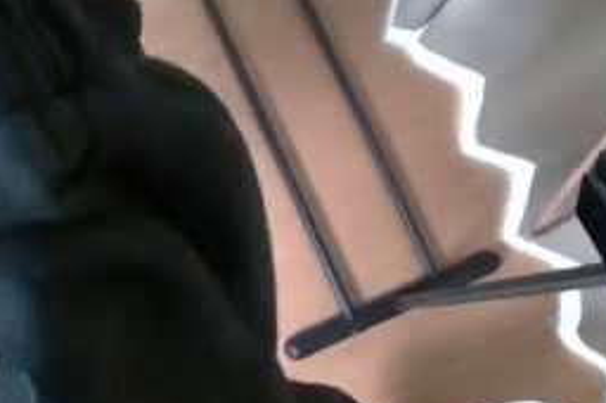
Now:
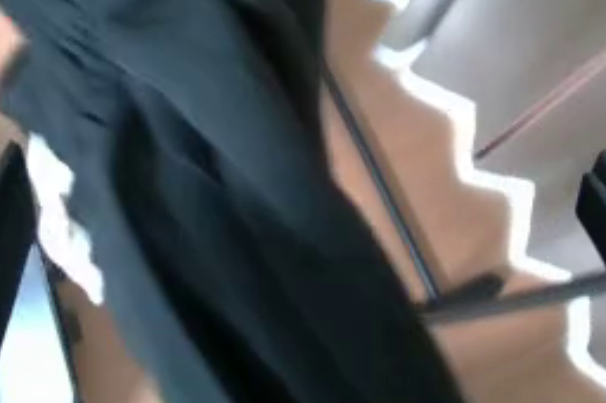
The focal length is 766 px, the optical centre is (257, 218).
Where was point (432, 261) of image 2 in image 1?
[429, 239]
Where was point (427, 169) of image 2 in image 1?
[429, 143]
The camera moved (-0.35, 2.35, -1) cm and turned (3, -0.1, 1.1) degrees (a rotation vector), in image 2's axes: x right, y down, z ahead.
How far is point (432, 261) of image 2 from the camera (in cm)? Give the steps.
Match in image 1: (429, 239)
Lens distortion: small
Without the rotation = (429, 239) rotated by (-3, 0.1, -1.1) degrees = (432, 276)
Disparity in y = 276 − 261 = 15 px
Pixels from centre = 276 − 218 = 58 px
Depth = (focal length × move down − pixels from centre × move ahead) / disparity = (766 × 2.35 − 58 × (-1)) / 15 = (1800.1 − (-58)) / 15 = 1858.1 / 15 = 123.9 cm
